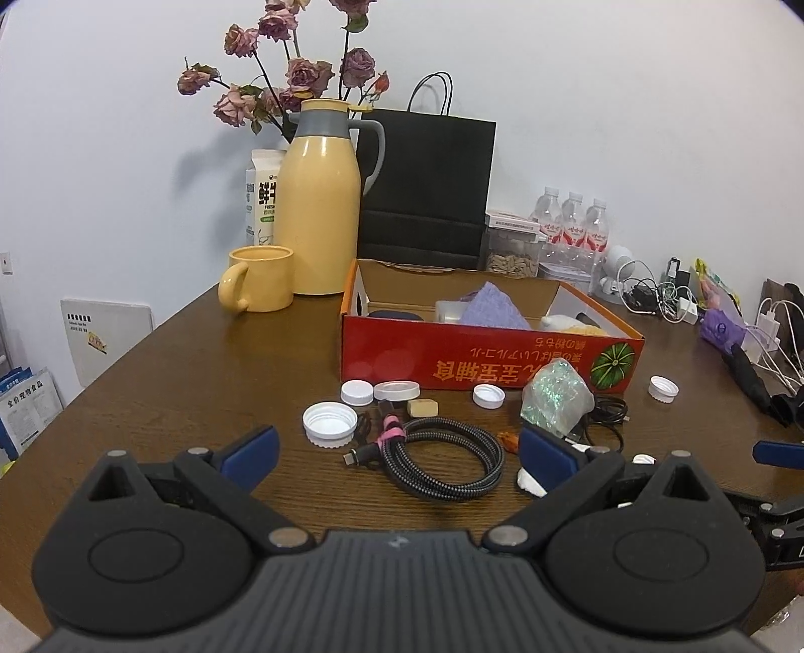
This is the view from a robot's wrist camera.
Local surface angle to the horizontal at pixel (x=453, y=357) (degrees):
86
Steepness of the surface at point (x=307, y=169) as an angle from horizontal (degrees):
75
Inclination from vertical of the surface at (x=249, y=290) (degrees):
2
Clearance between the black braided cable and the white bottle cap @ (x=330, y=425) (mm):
29
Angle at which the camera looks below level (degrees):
22
